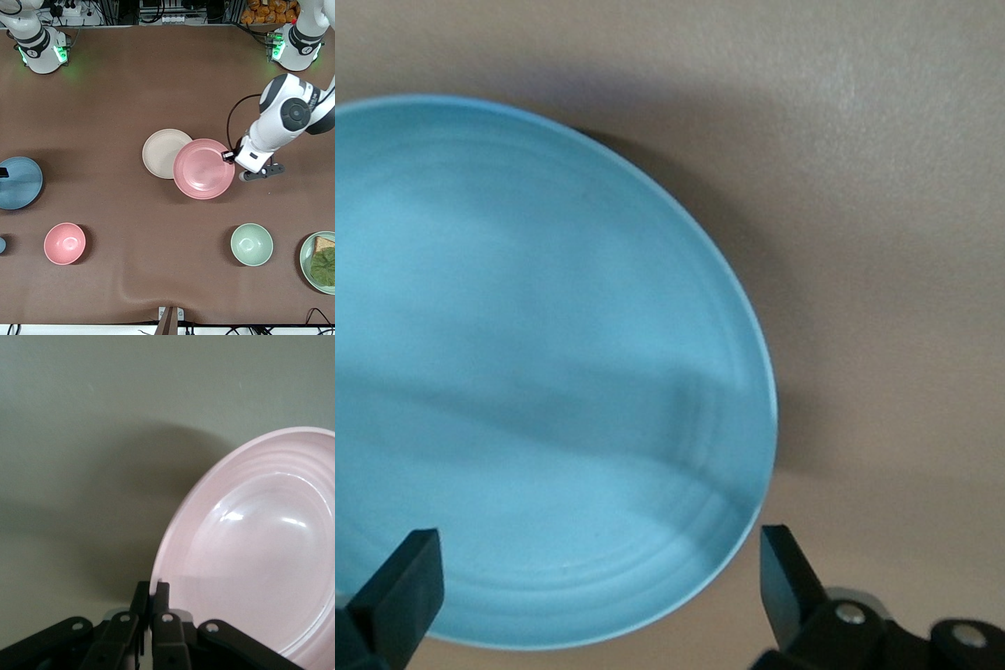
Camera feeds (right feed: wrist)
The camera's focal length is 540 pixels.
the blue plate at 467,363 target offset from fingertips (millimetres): 49 to the left, then 47 up, then 32 forward
